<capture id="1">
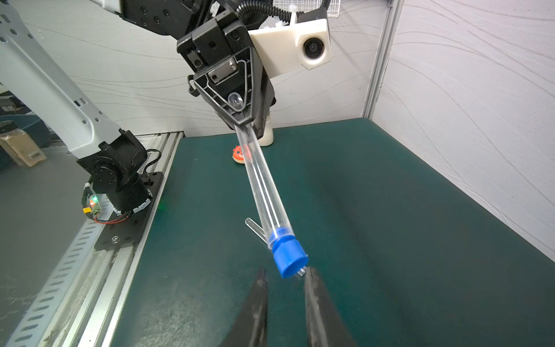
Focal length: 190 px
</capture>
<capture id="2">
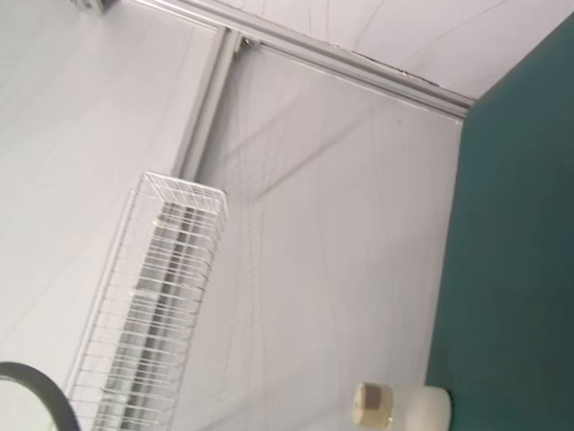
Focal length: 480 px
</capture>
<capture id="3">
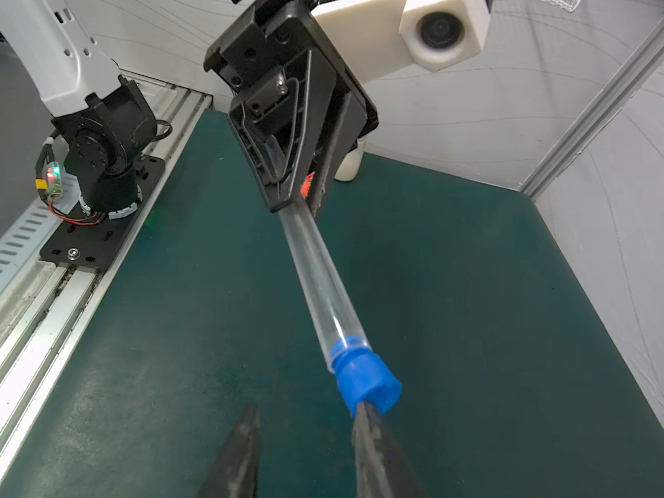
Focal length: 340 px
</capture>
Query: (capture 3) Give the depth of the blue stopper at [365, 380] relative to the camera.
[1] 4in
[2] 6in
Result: 1
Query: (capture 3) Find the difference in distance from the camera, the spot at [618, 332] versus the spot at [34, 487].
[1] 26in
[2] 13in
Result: 2
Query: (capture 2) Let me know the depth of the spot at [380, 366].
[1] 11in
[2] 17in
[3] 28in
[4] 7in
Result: 3
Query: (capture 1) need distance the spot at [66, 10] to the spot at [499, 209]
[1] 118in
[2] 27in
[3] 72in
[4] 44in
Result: 4
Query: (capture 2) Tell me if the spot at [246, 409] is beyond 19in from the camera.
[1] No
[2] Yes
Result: 2
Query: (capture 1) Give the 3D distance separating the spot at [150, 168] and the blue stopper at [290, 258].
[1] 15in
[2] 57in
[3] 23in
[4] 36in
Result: 3
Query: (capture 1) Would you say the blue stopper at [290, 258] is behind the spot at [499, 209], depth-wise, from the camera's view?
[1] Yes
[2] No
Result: 2
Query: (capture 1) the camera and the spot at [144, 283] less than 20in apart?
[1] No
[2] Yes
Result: 2
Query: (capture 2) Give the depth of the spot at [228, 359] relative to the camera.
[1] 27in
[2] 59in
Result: 1
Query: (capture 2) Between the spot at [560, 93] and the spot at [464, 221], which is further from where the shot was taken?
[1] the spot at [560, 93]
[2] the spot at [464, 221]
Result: 2
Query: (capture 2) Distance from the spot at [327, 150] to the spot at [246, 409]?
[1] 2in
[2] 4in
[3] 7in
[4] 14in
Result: 4
